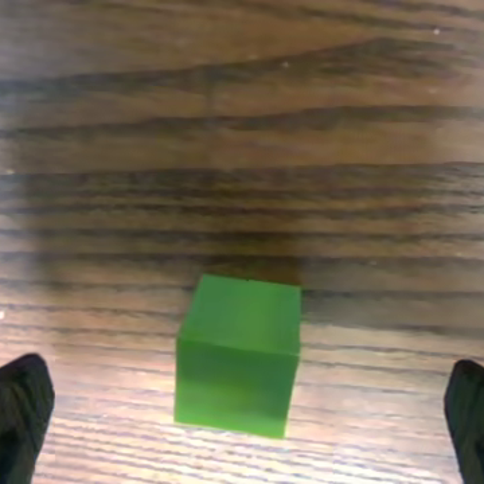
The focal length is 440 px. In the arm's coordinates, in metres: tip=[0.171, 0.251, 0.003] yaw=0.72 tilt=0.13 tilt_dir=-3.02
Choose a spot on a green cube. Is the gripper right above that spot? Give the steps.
Green cube: at (238, 338)
Where the gripper would land: (248, 381)
Error right in the image ≈ -0.002 m
Error up in the image ≈ 0.013 m
Image right, in the arm's axes = (cos(yaw), sin(yaw)) = (cos(0.72), sin(0.72)) = (0.752, 0.659)
Image up, in the arm's axes = (-sin(yaw), cos(yaw)) = (-0.659, 0.752)
Move = error right × image right + error up × image up = -0.002 × (0.752, 0.659) + 0.013 × (-0.659, 0.752) = (-0.010, 0.008) m
New position = tip + move = (0.171, 0.251) + (-0.010, 0.008) = (0.161, 0.259) m
Length of the move = √((-0.010)² + 0.008²) = 0.013 m
Lined up (within 0.02 m)? 0.013 < 0.02, so yes
